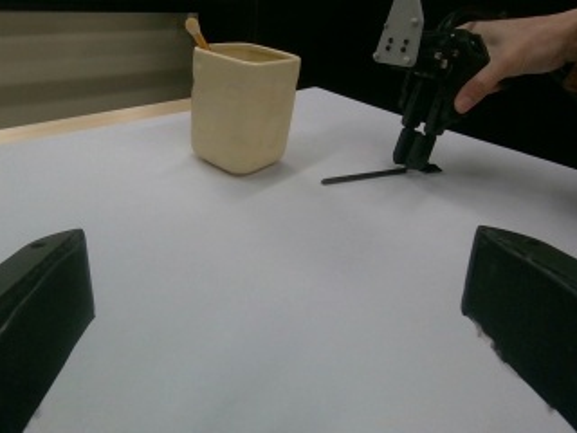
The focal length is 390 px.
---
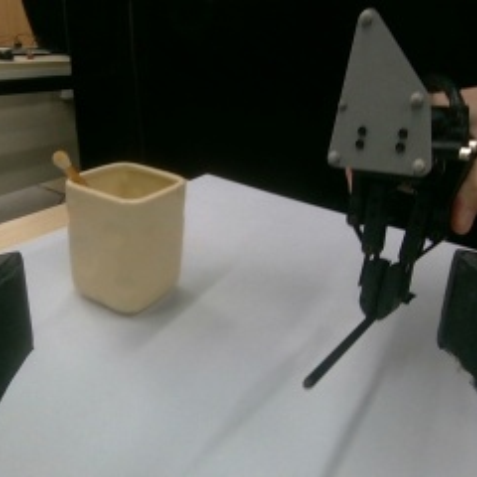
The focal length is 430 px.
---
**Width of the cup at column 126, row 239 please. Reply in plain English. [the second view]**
Looks like 9.5 cm.

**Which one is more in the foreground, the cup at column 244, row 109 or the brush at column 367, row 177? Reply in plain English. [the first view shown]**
The closer one is the cup.

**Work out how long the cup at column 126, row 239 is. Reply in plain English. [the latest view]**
Around 13.8 cm long.

